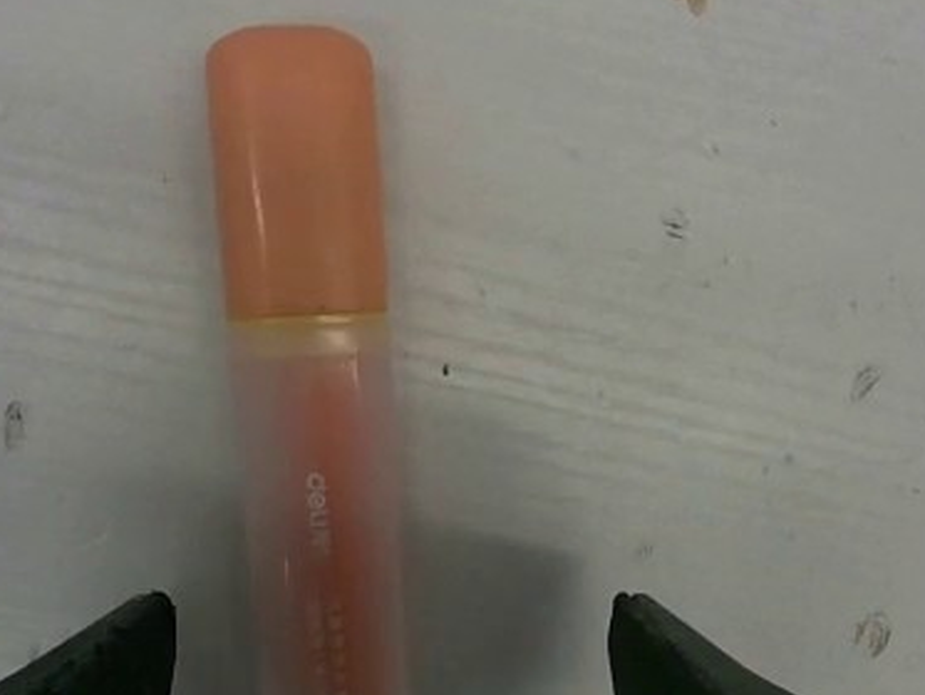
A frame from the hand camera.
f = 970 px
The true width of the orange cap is 2.3 cm.
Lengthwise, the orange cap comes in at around 4.1 cm.
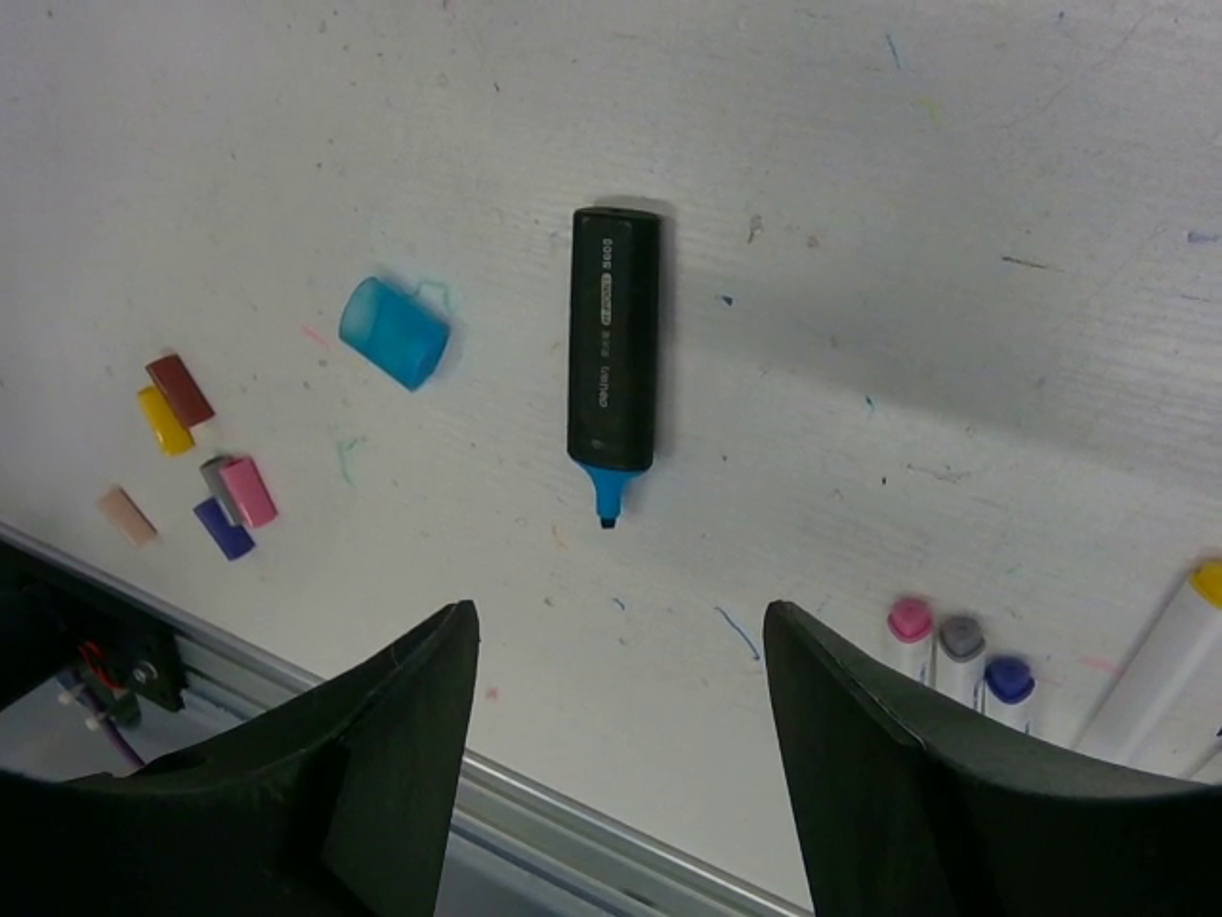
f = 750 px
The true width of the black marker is 2.5 cm.
